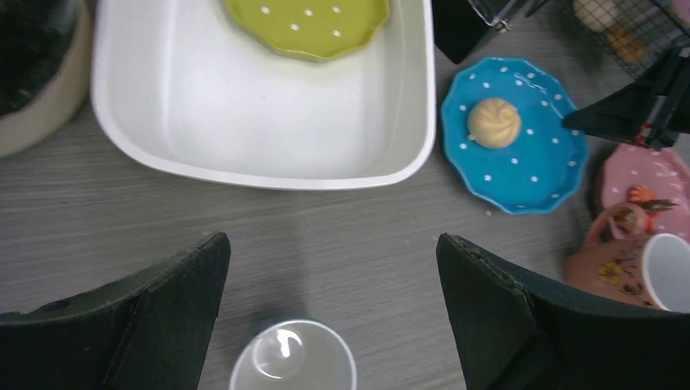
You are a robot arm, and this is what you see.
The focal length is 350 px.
The lateral shift required before the jaws line up with the mug at column 293, row 358 is 4.3 centimeters to the left.
Counting only the direction the gripper points, the mug at column 293, row 358 is ahead of the jaw tips by 0.8 centimeters.
